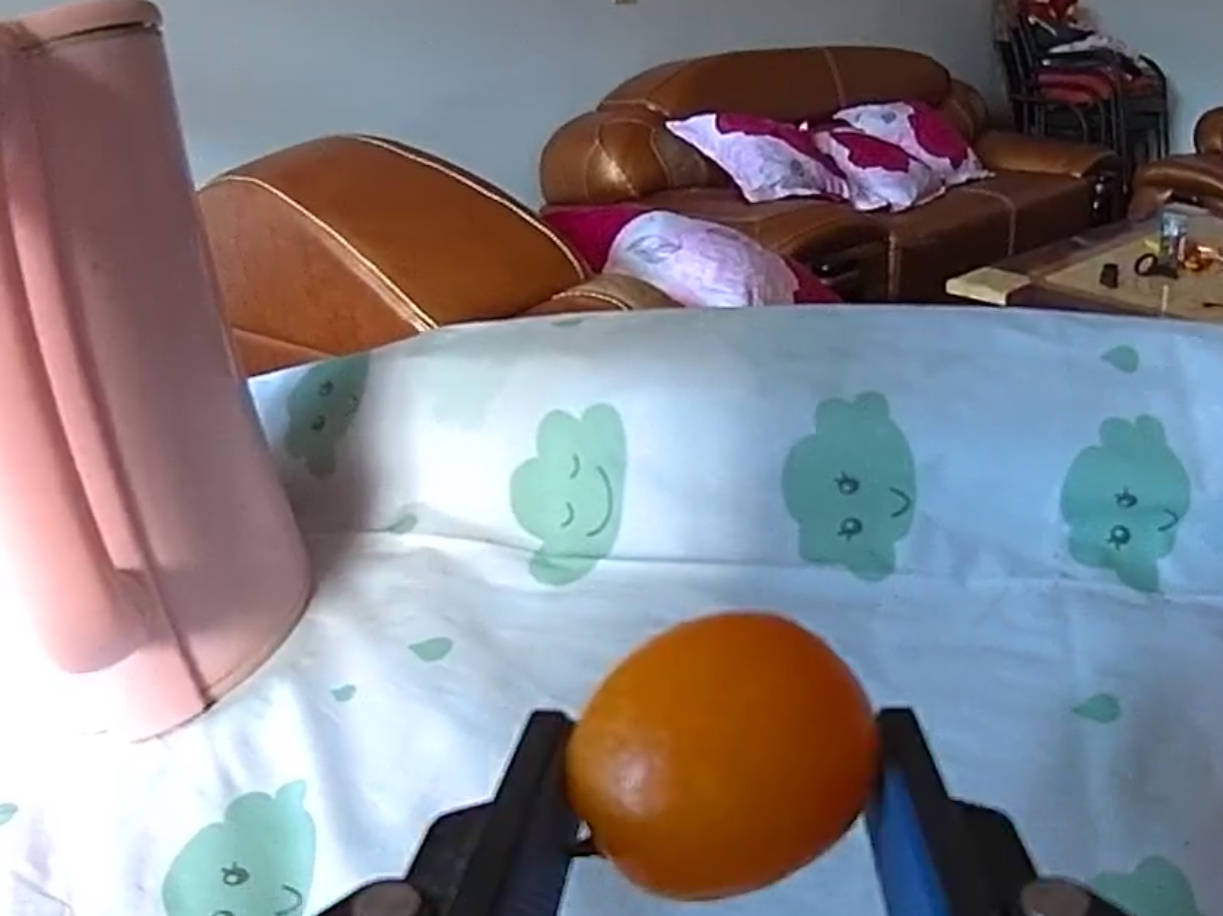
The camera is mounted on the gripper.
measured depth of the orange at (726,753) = 9.7 centimeters
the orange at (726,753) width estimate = 3.7 centimeters
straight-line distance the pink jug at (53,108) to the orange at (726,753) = 22.9 centimeters
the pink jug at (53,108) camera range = 16.6 centimeters
